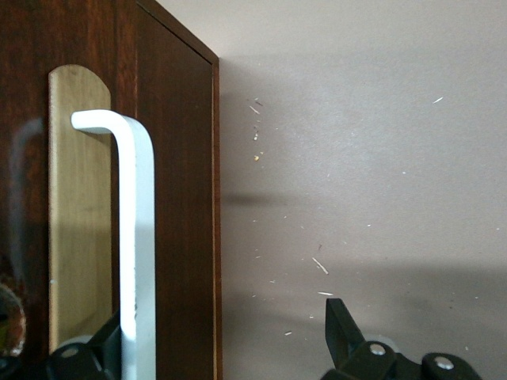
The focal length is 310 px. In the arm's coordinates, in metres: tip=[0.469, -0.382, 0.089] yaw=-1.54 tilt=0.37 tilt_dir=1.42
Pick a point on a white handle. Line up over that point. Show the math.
White handle: pixel (132, 138)
Where the gripper would land: (286, 264)
Offset right in the picture ≈ -0.019 m
Offset up in the picture ≈ 0.086 m
Picture right, in the arm's axes = (cos(yaw), sin(yaw)) = (cos(-1.54), sin(-1.54)) = (0.031, -1.000)
Picture up, in the arm's axes = (-sin(yaw), cos(yaw)) = (1.000, 0.031)
Move = offset right × picture right + offset up × picture up = -0.019 × (0.031, -1.000) + 0.086 × (1.000, 0.031) = (0.085, 0.022) m
New position = tip + move = (0.469, -0.382) + (0.085, 0.022) = (0.554, -0.360) m
Distance to move = √(0.085² + 0.022²) = 0.088 m
Lined up before the move (within 0.02 m)? 0.088 ≥ 0.02, so no
